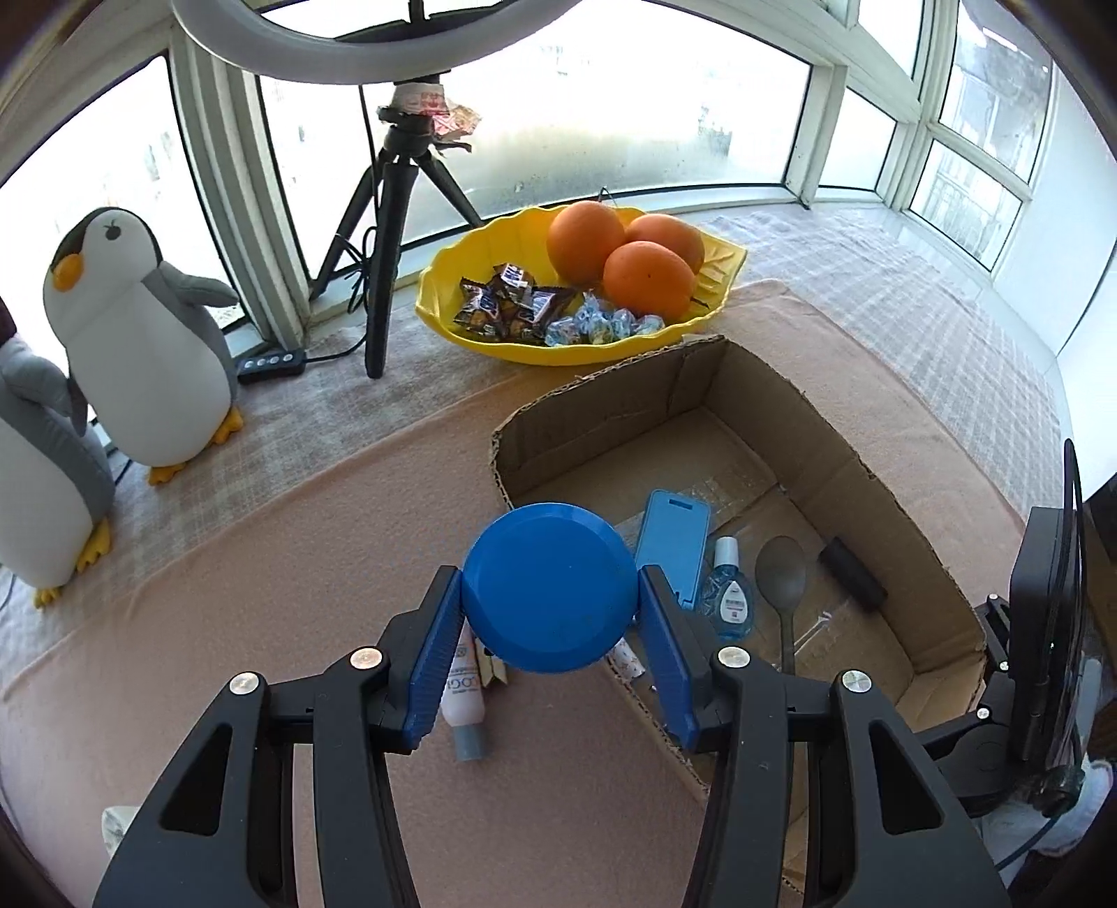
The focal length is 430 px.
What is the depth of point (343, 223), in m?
0.268
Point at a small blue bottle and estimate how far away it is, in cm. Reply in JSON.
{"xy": [727, 600], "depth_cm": 18.8}
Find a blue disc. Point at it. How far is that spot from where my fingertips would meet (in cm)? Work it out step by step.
Where the fingertips would meet: pixel (549, 576), depth ~ 13.1 cm
Blue disc: pixel (549, 591), depth ~ 10.6 cm
Ahead = object depth - fingertip depth = 10.6 - 13.1 = -2.5 cm
Right of the fingertips ~ 0.0 cm
Down from the fingertips ~ -0.3 cm
Distance = sqrt(ahead**2 + right**2 + down**2) = sqrt((-2.5)**2 + 0.0**2 + (-0.3)**2) = 2.5 cm
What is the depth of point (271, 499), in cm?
24.0
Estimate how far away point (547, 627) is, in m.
0.103
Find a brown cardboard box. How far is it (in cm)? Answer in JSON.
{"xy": [696, 418], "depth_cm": 27.3}
